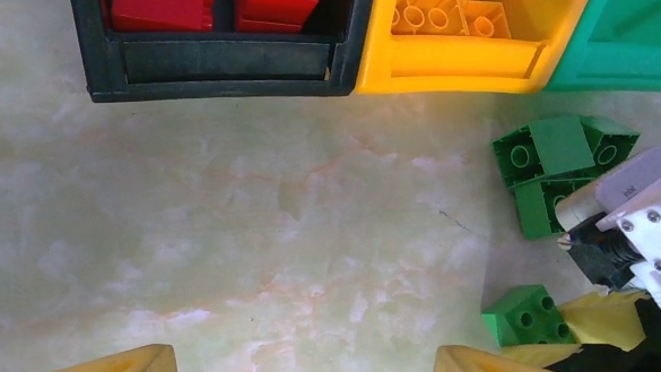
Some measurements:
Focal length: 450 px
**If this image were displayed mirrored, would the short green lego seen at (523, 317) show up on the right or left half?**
left

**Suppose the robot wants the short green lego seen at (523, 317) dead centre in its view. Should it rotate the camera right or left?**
right

